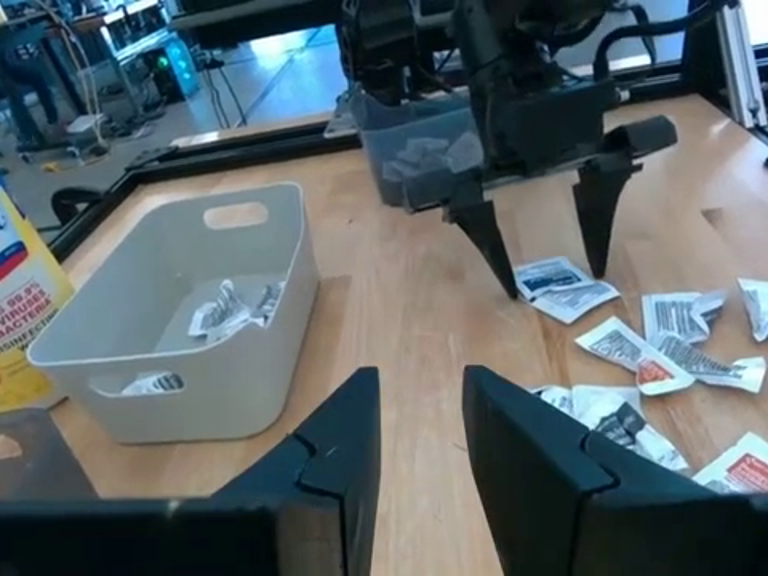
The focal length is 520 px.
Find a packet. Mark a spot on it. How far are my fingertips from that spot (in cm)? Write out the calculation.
Where the fingertips would meet: at (417, 383), depth ≈ 11.0 cm
Packet: at (612, 341), depth ≈ 31.0 cm
Forward = object depth - fingertip depth = 31.0 - 11.0 = 20.0 cm
Right of the fingertips ≈ 13.6 cm
Down from the fingertips ≈ 1.0 cm
Distance = sqrt(forward^2 + right^2 + down^2) = sqrt(20.0^2 + 13.6^2 + 1.0^2) = 24.2 cm
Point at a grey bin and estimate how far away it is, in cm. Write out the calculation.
Location: (114, 341)
Edges: (107, 431), (304, 212)
Size in pixels = sqrt((304 - 107)^2 + (431 - 212)^2) = 295 px
Physical size ≈ 21.0 cm
Depth = focal length * physical size / size in pixels = 520 * 21.0 / 295 = 37.0 cm
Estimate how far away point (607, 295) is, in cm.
34.8
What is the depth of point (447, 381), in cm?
32.0
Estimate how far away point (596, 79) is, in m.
0.289
